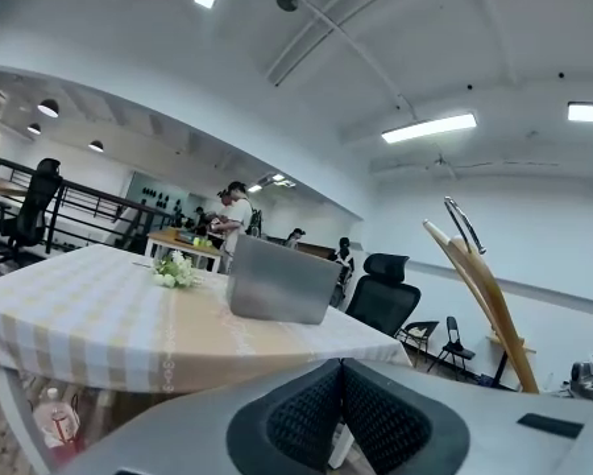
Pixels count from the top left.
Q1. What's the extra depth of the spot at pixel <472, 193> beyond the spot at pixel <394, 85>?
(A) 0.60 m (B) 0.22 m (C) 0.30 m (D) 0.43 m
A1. A

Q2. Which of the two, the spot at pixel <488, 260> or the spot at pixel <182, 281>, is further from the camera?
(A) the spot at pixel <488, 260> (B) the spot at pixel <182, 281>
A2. A

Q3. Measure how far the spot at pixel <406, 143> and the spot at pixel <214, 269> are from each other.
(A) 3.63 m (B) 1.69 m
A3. A

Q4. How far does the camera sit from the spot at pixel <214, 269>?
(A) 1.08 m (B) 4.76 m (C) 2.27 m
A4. C

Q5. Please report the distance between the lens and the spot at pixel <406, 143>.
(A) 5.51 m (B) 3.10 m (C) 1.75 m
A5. B

